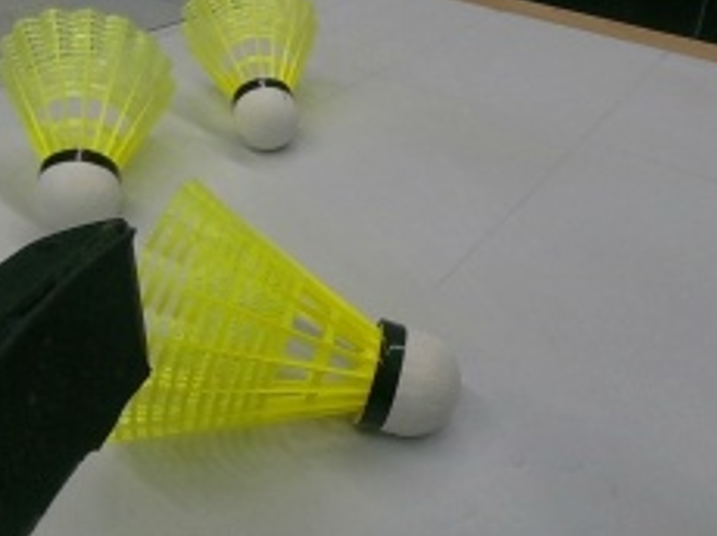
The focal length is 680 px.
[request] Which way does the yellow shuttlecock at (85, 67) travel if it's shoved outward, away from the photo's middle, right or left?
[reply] left
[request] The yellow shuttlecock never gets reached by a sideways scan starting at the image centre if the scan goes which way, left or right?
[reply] right
